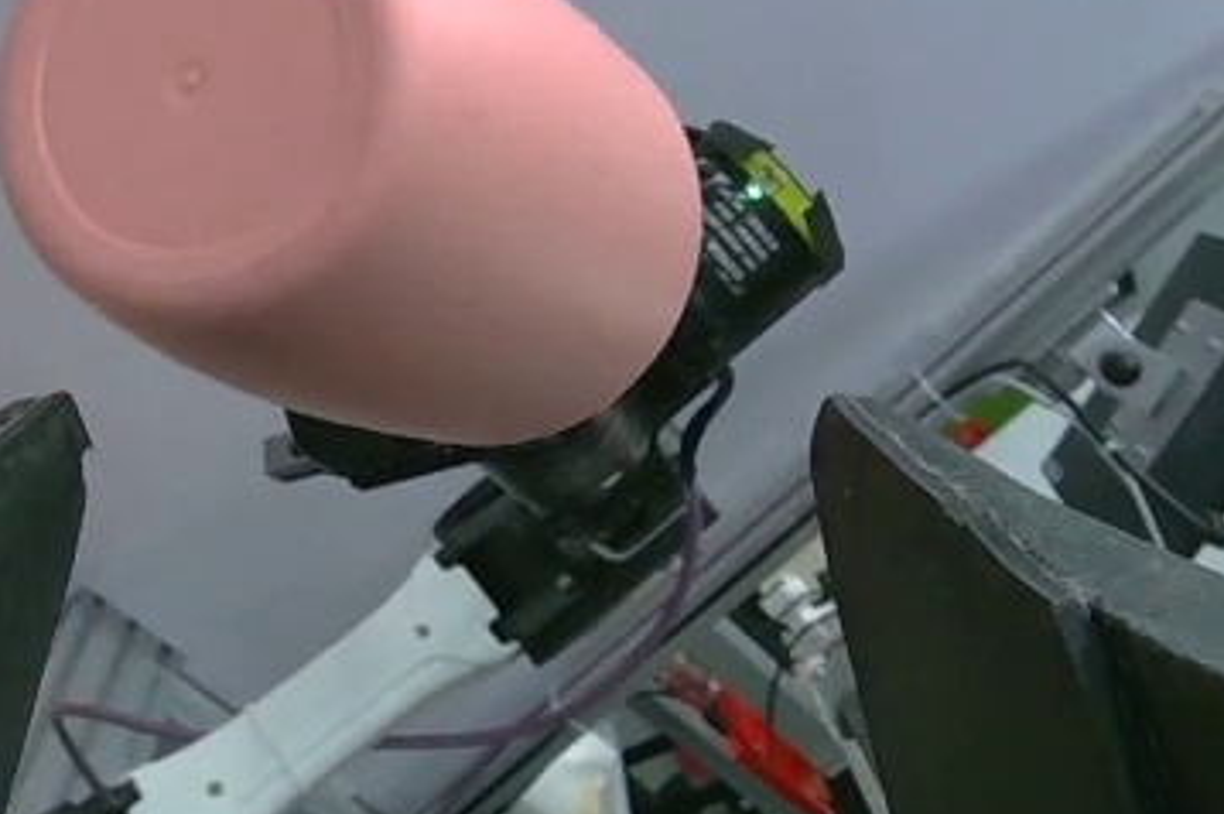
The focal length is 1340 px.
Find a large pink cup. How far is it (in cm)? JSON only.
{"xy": [309, 135], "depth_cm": 16.1}
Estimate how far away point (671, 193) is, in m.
0.22
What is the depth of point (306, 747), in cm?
63.6
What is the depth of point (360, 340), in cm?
17.4
